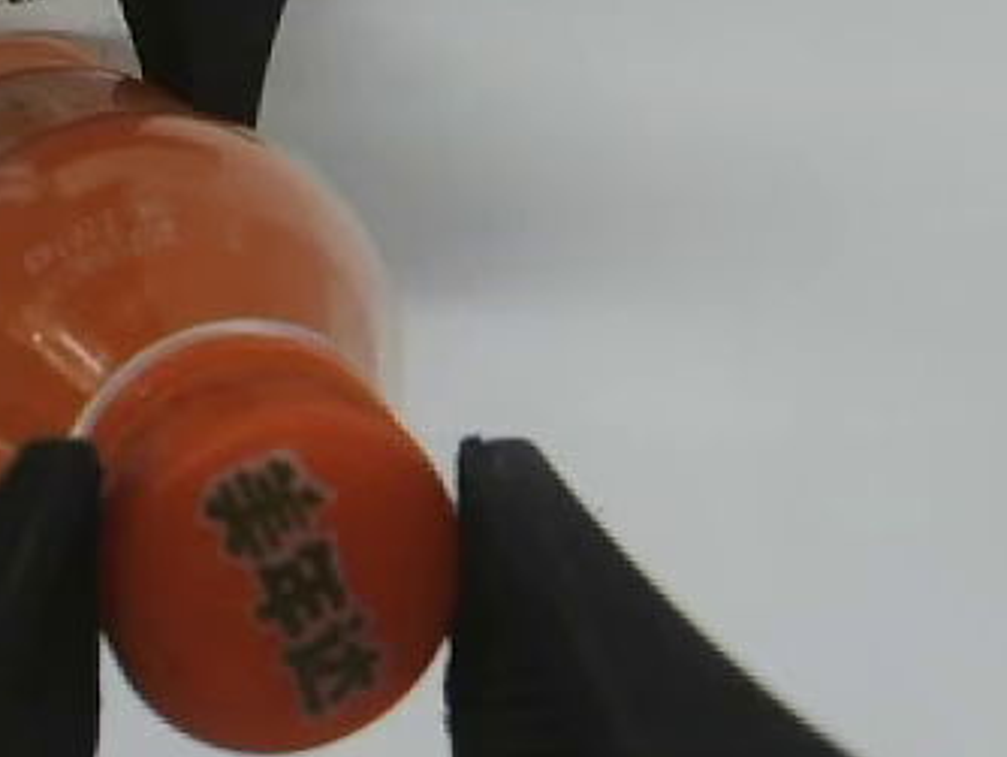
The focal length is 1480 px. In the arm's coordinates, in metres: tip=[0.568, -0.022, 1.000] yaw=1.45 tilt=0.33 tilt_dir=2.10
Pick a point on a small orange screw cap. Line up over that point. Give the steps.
Small orange screw cap: pixel (284, 586)
Going straight down, the gripper lands at: (283, 560)
Error right in the image ≈ -0.005 m
Error up in the image ≈ 0.004 m
Image right, in the arm's axes = (cos(yaw), sin(yaw)) = (cos(1.45), sin(1.45)) = (0.121, 0.993)
Image up, in the arm's axes = (-sin(yaw), cos(yaw)) = (-0.993, 0.121)
Move = error right · image right + error up · image up = -0.005 · (0.121, 0.993) + 0.004 · (-0.993, 0.121) = (-0.005, -0.004) m
New position = tip + move = (0.568, -0.022) + (-0.005, -0.004) = (0.563, -0.026) m
Distance to move = √((-0.005)² + (-0.004)²) = 0.006 m
Lined up before the move (within 0.02 m)? 0.006 < 0.02, so yes
